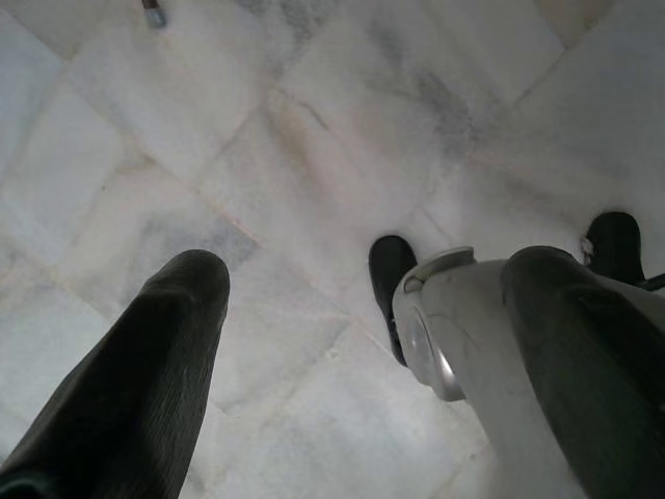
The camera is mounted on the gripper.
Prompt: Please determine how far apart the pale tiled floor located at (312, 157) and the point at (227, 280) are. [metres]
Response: 0.520

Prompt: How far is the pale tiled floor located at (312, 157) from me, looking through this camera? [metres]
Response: 0.602

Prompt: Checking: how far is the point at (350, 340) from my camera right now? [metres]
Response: 0.618

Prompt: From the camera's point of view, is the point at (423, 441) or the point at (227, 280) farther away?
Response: point at (423, 441)

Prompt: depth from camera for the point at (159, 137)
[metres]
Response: 0.613

